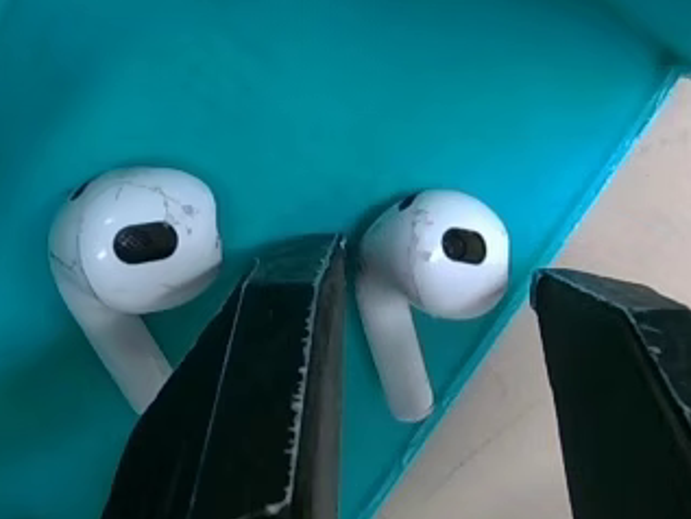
Operator: Tell me the distance between the spot at pixel (5, 166) and the earbuds located at (430, 262).
Robot: ~0.047 meters.
Operator: How far apart, point to point, are the spot at pixel (639, 326) and the spot at pixel (661, 376)?
Robot: ~0.007 meters.
Operator: I'd like the distance from the camera to the spot at pixel (519, 29).
Robot: ~0.102 meters.
Operator: the depth at the earbuds located at (430, 262)?
Robot: ~0.099 meters.
